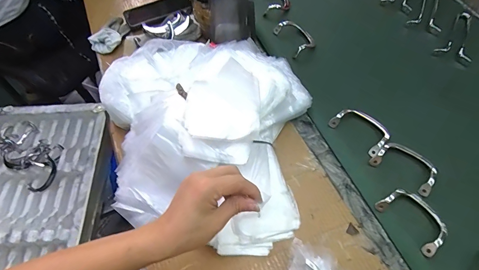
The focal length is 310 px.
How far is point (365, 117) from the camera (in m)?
0.542
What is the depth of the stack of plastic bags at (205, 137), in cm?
50.8
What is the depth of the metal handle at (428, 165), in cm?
51.1
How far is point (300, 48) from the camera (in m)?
0.666
